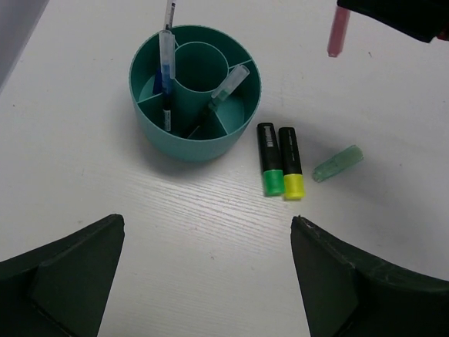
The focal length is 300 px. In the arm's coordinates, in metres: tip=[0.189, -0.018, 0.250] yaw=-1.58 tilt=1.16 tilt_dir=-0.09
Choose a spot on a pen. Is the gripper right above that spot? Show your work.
Pen: at (240, 72)
Where the gripper would land: (175, 252)
Offset right in the image ≈ 0.046 m
Offset up in the image ≈ 0.160 m
Image right, in the arm's axes = (cos(yaw), sin(yaw)) = (cos(-1.58), sin(-1.58)) = (-0.009, -1.000)
Image up, in the arm's axes = (-sin(yaw), cos(yaw)) = (1.000, -0.009)
Move = offset right · image right + offset up · image up = 0.046 · (-0.009, -1.000) + 0.160 · (1.000, -0.009) = (0.160, -0.047) m
Target = tip + move = (0.189, -0.018) + (0.160, -0.047) = (0.349, -0.065) m
Length of the move = √(0.160² + (-0.047)²) = 0.167 m
Lined up (within 0.02 m)? 0.167 ≥ 0.02, so no
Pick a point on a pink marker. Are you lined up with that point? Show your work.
Pink marker: at (341, 18)
Where the gripper would land: (175, 252)
Offset right in the image ≈ 0.125 m
Offset up in the image ≈ 0.192 m
Image right, in the arm's axes = (cos(yaw), sin(yaw)) = (cos(-1.58), sin(-1.58)) = (-0.009, -1.000)
Image up, in the arm's axes = (-sin(yaw), cos(yaw)) = (1.000, -0.009)
Move = offset right · image right + offset up · image up = 0.125 · (-0.009, -1.000) + 0.192 · (1.000, -0.009) = (0.191, -0.127) m
Target = tip + move = (0.189, -0.018) + (0.191, -0.127) = (0.380, -0.145) m
Length of the move = √(0.191² + (-0.127)²) = 0.229 m
Lined up (within 0.02 m)? 0.229 ≥ 0.02, so no
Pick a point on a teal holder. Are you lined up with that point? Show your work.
Teal holder: at (208, 54)
Where the gripper would land: (175, 252)
Offset right in the image ≈ 0.020 m
Offset up in the image ≈ 0.206 m
Image right, in the arm's axes = (cos(yaw), sin(yaw)) = (cos(-1.58), sin(-1.58)) = (-0.009, -1.000)
Image up, in the arm's axes = (-sin(yaw), cos(yaw)) = (1.000, -0.009)
Move = offset right · image right + offset up · image up = 0.020 · (-0.009, -1.000) + 0.206 · (1.000, -0.009) = (0.206, -0.022) m
Target = tip + move = (0.189, -0.018) + (0.206, -0.022) = (0.395, -0.040) m
Length of the move = √(0.206² + (-0.022)²) = 0.207 m
Lined up (within 0.02 m)? 0.207 ≥ 0.02, so no
